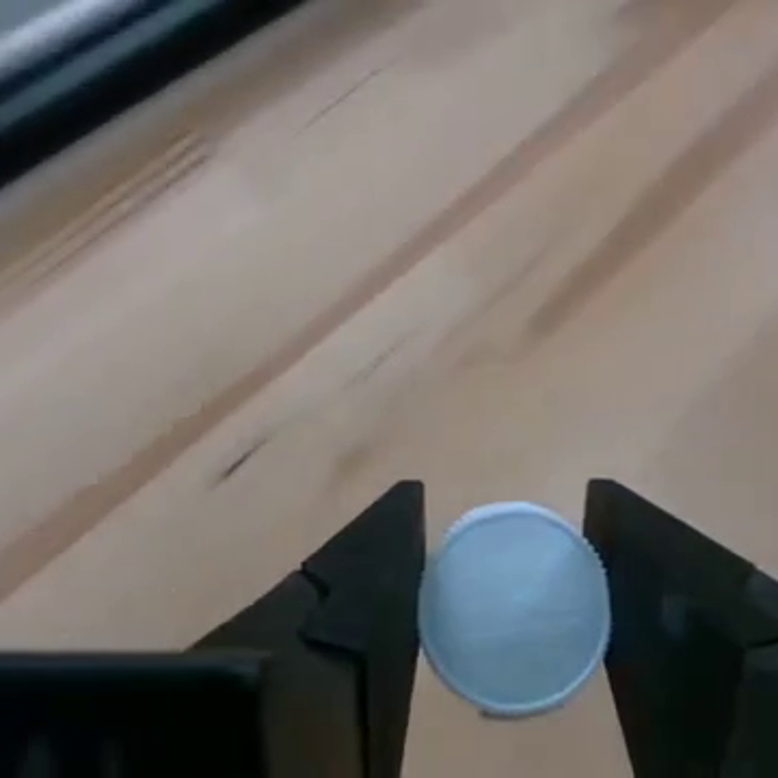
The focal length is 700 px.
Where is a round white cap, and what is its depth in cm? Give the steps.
Pixel: (508, 606)
Edges: (514, 502), (514, 718)
Span in the image = 718 - 502 = 216 px
Actual span ≈ 2.7 cm
Distance from the camera = focal length * actual span / span in the image = 700 * 2.7 / 216 = 8.8 cm
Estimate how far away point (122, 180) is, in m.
0.21
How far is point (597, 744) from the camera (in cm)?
18.0
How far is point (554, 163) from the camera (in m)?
0.23
